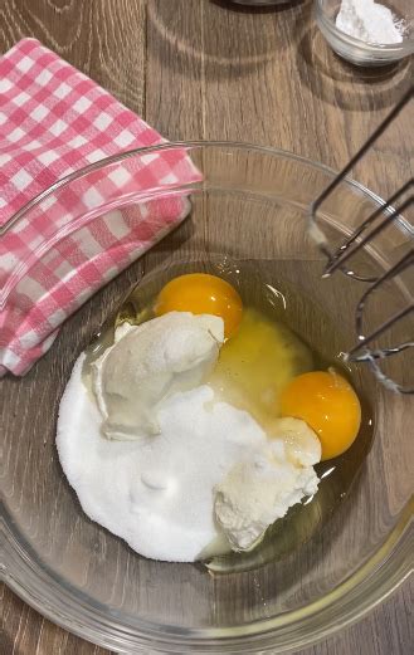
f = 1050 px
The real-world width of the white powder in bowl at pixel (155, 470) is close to 7.4 cm.
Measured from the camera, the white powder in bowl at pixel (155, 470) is 48.6 cm away.
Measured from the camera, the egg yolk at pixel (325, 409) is 49.2 cm away.
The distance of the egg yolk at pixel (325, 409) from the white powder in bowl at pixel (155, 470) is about 8.4 cm.
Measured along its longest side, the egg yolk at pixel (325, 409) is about 4.0 cm.
